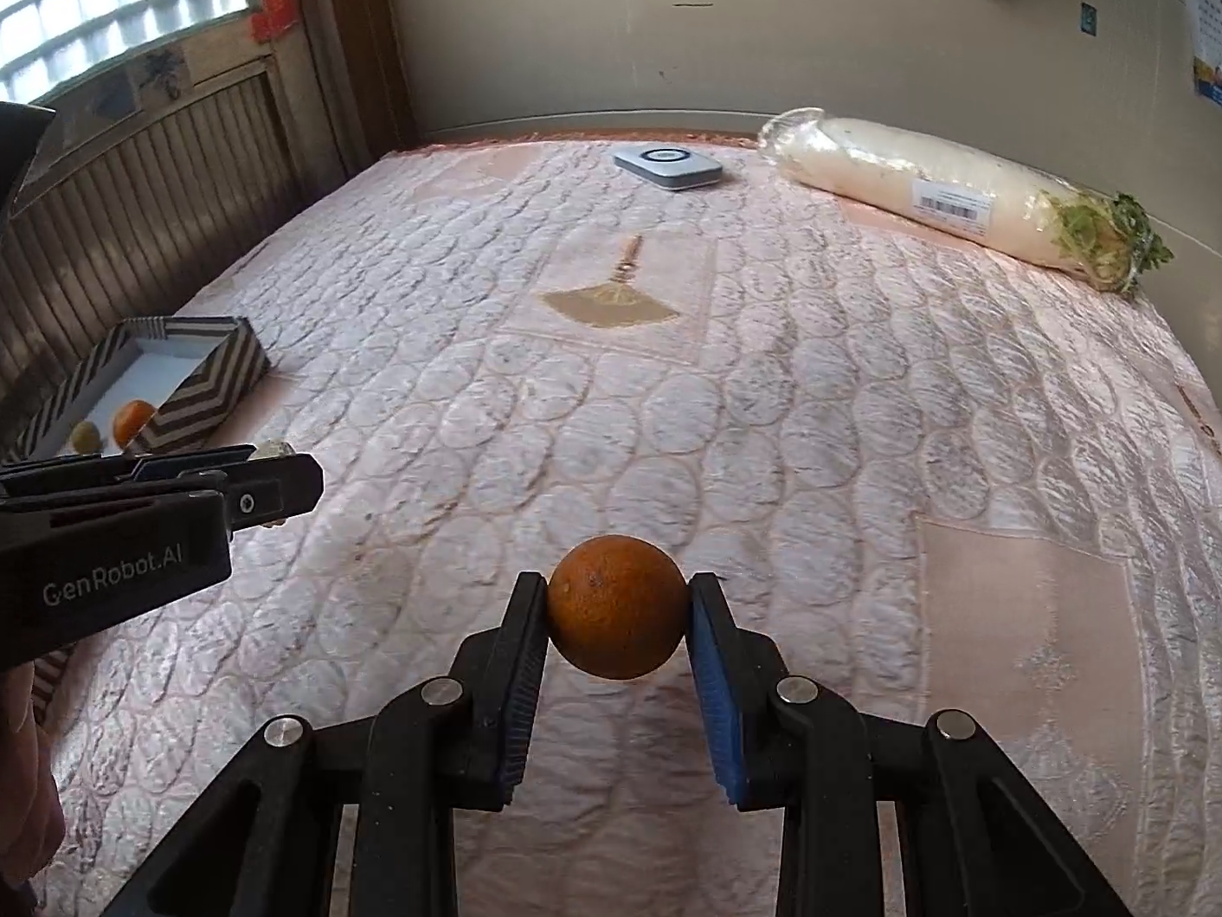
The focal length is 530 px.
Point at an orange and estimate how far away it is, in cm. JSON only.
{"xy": [619, 596], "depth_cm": 10.6}
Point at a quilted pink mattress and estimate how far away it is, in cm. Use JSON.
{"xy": [946, 467], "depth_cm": 17.9}
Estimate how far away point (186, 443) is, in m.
0.22
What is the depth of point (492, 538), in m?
0.18
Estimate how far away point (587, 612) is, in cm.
10.5
